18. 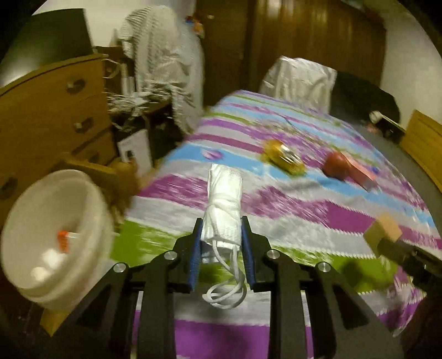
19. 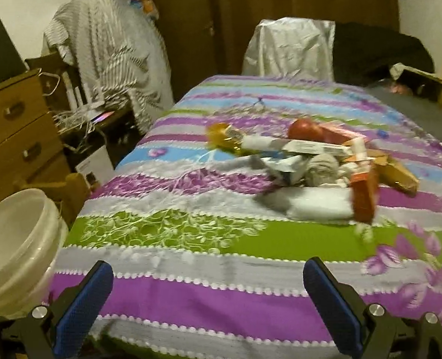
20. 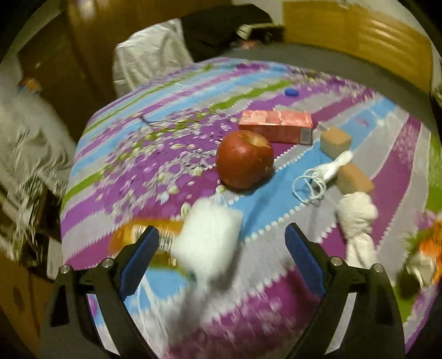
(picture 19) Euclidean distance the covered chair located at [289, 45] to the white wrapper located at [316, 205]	162.6 cm
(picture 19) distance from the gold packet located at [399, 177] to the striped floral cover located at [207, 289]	36.5 cm
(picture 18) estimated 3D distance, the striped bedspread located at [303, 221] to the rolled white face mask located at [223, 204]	16.7 cm
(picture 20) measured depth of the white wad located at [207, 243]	13.3 cm
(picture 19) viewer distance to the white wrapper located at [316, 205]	27.3 cm
